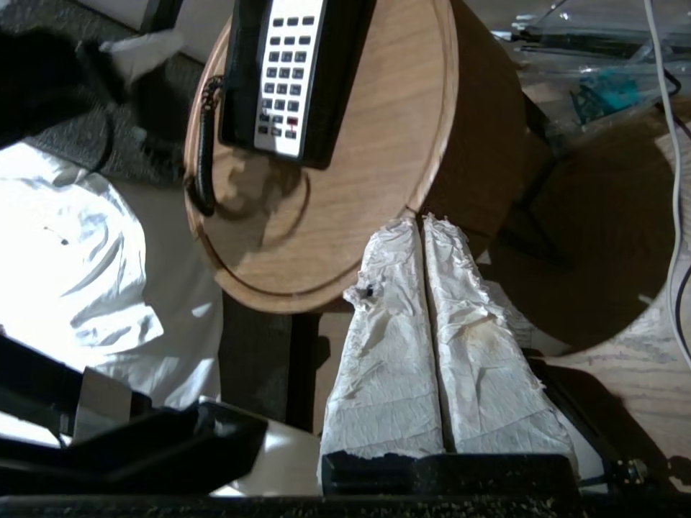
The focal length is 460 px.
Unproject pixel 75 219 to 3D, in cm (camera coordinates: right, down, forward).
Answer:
(-44.9, -6.6, 80.6)

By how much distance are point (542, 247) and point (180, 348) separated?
28.30 inches

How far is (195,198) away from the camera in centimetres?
59.1

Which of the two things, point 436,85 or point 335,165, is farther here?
point 335,165

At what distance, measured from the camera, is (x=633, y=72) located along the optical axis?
0.67 meters

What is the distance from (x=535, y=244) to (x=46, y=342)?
0.87 m

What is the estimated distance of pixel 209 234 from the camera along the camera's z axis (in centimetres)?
58.0

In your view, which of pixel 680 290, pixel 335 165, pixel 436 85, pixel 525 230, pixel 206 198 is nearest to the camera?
pixel 436 85

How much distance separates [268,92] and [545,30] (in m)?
0.53

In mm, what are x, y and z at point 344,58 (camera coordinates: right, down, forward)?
(0, -182, 419)

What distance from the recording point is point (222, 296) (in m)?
0.99

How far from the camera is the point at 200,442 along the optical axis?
0.34 m

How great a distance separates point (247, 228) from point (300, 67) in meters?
0.19

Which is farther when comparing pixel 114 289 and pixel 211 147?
pixel 114 289

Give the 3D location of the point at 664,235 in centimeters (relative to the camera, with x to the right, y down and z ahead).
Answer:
(55.3, -4.1, 75.2)

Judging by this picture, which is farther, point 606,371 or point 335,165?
point 606,371

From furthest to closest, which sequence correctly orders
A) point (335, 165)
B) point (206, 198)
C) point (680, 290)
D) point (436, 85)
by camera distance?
point (680, 290), point (206, 198), point (335, 165), point (436, 85)

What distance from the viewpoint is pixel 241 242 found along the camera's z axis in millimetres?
535

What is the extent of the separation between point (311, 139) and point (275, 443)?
0.857 feet

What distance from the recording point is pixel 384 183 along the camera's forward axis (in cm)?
39.4

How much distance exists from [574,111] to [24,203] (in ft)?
3.02

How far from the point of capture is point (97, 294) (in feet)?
2.65

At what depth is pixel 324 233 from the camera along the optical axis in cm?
44.3
